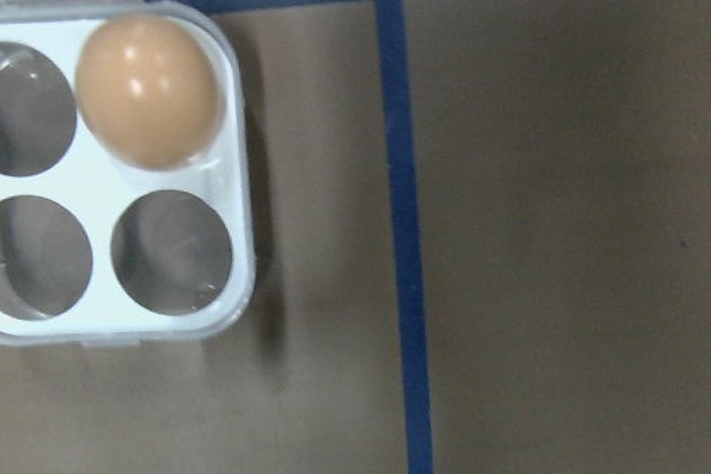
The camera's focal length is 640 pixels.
The egg tray at 78,245 lies at roughly 23.7 cm from the camera.
The breadth of the brown egg at 149,97 is about 4.0 cm.
